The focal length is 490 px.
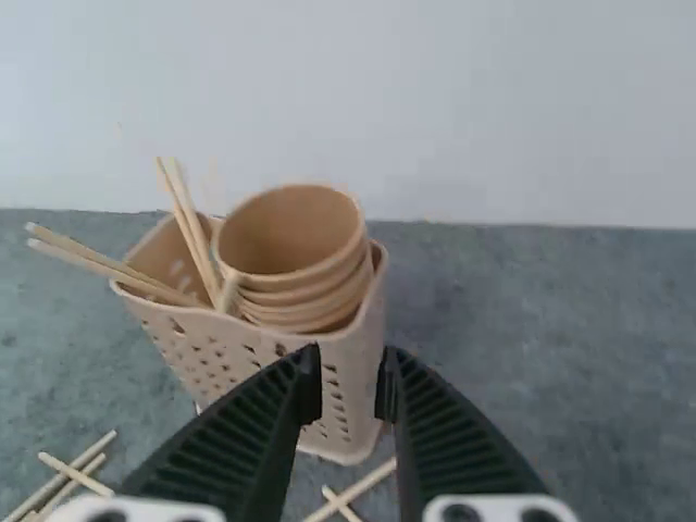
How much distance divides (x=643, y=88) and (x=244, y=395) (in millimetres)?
411

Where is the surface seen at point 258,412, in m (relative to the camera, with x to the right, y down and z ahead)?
(-0.017, 0.031, 0.098)

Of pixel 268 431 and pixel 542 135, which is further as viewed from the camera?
pixel 542 135

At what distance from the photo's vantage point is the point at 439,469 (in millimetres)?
84

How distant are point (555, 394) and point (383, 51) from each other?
0.296m

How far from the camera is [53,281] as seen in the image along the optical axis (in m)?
0.504

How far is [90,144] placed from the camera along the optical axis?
0.532 m

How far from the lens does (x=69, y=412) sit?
39.6 cm

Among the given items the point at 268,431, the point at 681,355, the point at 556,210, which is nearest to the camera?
the point at 268,431

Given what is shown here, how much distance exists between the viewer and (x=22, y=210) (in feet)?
1.974

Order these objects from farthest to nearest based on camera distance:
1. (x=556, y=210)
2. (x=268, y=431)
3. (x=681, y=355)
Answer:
1. (x=556, y=210)
2. (x=681, y=355)
3. (x=268, y=431)

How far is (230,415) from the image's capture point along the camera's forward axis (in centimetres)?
9.7

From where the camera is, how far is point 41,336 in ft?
1.496

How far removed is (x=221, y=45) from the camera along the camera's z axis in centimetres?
42.4

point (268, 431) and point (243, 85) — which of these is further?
point (243, 85)

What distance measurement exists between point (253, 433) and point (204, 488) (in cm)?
1.6

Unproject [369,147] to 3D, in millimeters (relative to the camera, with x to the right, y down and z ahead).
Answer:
(25, -106, 478)

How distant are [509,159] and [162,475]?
43.4 centimetres

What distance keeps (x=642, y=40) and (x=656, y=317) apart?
20.7 cm

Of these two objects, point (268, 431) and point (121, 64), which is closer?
point (268, 431)

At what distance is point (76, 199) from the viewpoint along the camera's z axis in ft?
1.956

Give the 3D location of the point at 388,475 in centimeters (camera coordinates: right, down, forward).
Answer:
(3.0, 14.6, 33.1)

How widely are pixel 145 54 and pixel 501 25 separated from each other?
0.995ft
